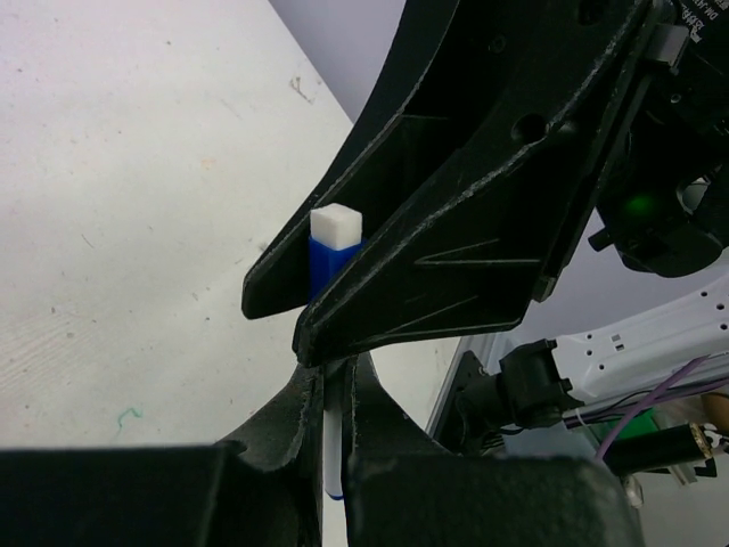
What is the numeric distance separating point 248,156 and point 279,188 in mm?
48

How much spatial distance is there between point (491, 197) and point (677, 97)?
0.370 feet

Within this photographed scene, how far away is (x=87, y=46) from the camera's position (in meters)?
0.388

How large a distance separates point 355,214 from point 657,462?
1.003 m

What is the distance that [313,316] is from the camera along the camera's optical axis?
0.340 ft

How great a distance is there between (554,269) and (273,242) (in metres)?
0.093

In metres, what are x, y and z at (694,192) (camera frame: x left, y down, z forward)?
(-0.161, -0.042, 0.218)

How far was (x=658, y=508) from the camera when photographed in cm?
191.8

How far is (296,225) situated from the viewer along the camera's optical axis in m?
0.119

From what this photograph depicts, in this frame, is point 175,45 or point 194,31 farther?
point 194,31

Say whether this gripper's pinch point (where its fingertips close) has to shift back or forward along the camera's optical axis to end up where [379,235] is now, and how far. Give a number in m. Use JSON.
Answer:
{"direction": "back", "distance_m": 0.038}

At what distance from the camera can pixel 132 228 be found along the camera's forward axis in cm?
34.3

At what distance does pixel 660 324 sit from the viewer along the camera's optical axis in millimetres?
430

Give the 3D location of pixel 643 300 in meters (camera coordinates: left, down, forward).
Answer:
(-0.452, 0.039, 0.733)

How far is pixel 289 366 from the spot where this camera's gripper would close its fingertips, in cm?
26.9

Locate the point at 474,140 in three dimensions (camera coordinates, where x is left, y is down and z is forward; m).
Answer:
(-0.027, -0.035, 0.115)

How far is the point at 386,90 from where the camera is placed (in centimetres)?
13.6

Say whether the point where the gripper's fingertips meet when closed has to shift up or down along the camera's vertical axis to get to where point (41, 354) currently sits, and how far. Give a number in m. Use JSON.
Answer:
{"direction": "down", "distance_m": 0.022}

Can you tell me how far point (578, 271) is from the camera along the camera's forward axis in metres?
0.756

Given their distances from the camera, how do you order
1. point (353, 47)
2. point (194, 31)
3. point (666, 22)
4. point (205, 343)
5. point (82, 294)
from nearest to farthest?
1. point (666, 22)
2. point (82, 294)
3. point (205, 343)
4. point (194, 31)
5. point (353, 47)

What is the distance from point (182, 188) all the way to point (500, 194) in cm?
34.8

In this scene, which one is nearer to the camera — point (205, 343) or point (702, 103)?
point (702, 103)

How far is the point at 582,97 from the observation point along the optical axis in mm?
106

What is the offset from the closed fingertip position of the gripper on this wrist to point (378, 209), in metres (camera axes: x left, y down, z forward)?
(-0.010, -0.045, -0.010)

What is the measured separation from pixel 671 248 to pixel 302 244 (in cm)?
19.9

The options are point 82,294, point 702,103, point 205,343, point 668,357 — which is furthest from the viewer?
point 668,357

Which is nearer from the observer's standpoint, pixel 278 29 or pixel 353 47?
pixel 278 29
